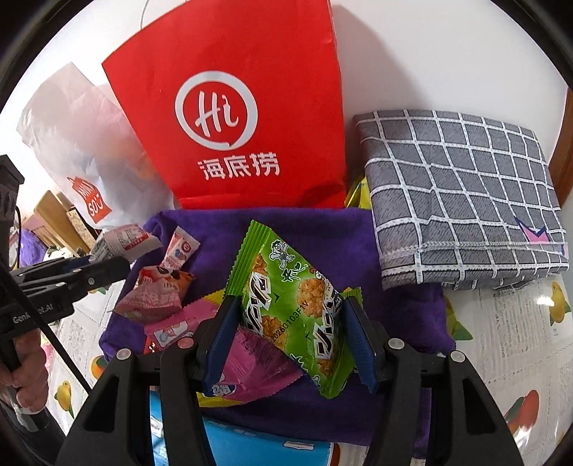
1. the depth at the spot at pixel (453,105)? Measure in centimeters. Digits only.
20.0
2. From the camera, how far is the spot at pixel (281,102)? Measure in centimeters. Digits only.
15.3
3. What's the distance to the spot at pixel (285,170) from the camera position? Measure in centimeters. Digits only.
21.2
